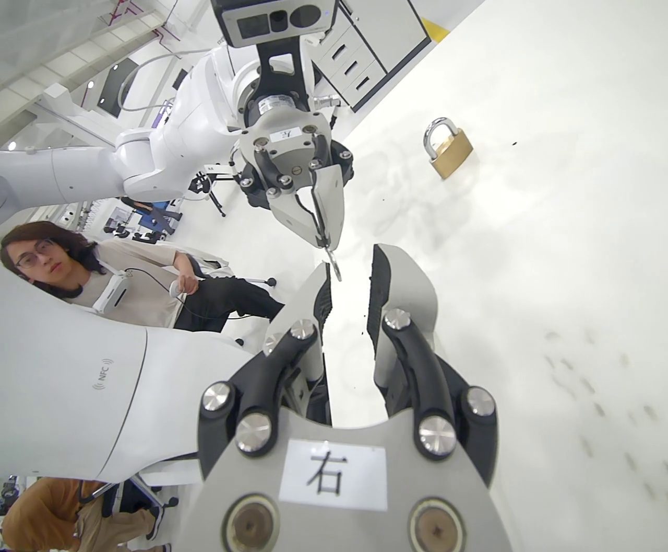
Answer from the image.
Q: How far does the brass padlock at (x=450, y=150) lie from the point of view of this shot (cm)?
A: 26.4
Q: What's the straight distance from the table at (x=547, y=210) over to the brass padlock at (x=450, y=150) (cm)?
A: 11.5
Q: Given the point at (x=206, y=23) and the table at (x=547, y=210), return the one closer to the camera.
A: table at (x=547, y=210)
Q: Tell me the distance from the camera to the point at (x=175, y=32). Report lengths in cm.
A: 413.2
